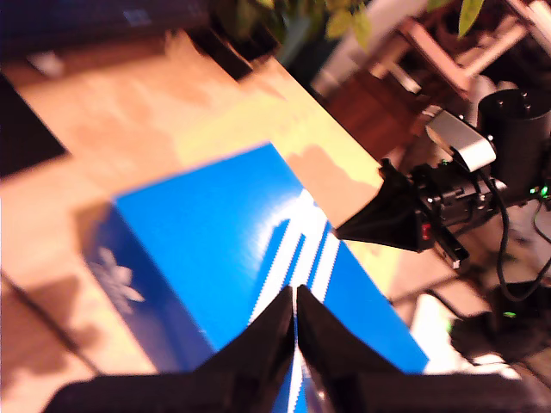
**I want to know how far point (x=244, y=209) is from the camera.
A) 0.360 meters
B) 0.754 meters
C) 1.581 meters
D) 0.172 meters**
A) 0.360 meters

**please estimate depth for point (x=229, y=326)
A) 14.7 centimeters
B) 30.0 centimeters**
B) 30.0 centimeters

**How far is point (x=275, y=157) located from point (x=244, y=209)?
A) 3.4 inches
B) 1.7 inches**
A) 3.4 inches

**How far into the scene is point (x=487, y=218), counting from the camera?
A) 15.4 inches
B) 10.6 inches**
A) 15.4 inches

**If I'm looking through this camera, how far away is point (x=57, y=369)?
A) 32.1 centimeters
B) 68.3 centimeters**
A) 32.1 centimeters

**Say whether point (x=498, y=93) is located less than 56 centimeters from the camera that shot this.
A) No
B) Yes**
B) Yes

